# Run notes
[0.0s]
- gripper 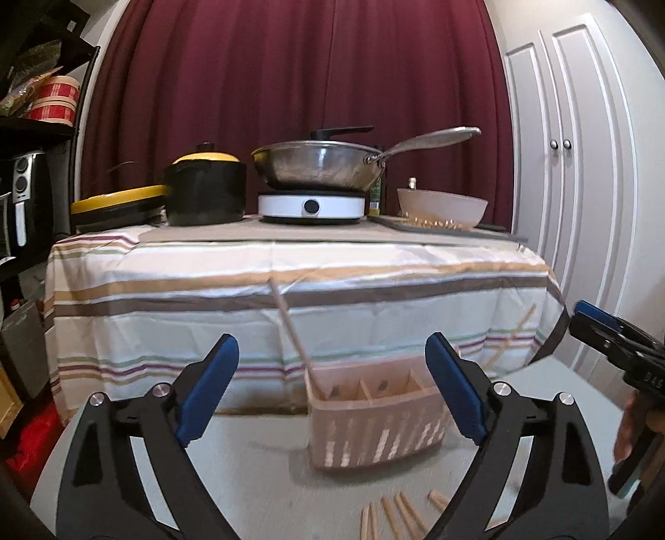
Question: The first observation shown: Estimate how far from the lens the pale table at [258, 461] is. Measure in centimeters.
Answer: Somewhere near 25 centimetres.

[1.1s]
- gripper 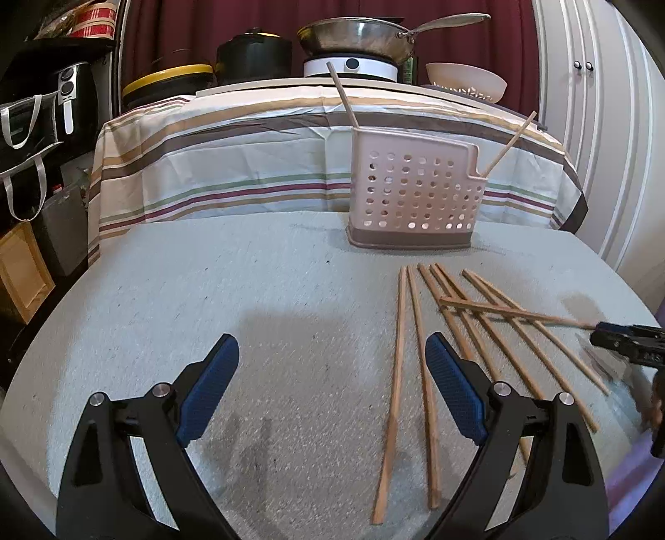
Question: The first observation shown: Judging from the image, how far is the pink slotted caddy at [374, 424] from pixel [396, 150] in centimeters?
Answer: Roughly 45 centimetres.

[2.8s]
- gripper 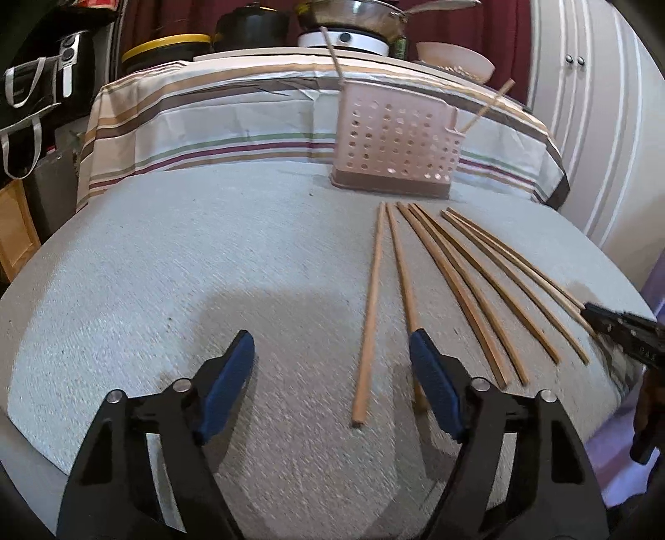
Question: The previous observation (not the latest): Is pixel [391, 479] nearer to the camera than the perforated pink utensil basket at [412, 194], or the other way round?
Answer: The closer one is pixel [391, 479].

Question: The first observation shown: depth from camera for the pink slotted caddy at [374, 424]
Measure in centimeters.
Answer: 21 centimetres.

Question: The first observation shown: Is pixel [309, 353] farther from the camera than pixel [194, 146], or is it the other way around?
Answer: Pixel [194, 146] is further.

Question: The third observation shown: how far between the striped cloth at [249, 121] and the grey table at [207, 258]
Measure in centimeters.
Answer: I get 39 centimetres.

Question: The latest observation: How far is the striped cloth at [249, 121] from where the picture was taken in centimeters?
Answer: The striped cloth at [249, 121] sits about 44 centimetres away.

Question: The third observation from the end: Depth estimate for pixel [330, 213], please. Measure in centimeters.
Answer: 49 centimetres.

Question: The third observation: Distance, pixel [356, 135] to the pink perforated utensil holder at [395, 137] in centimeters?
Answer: That's roughly 5 centimetres.

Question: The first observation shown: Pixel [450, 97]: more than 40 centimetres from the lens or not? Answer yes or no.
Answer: yes

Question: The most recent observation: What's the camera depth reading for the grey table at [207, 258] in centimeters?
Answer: Depth: 18 centimetres.

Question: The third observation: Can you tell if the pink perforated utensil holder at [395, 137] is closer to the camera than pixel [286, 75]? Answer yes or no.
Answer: yes

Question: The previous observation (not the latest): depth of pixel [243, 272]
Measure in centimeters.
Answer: About 27 centimetres.

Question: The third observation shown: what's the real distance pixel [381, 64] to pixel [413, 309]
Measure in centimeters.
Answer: approx 54 centimetres

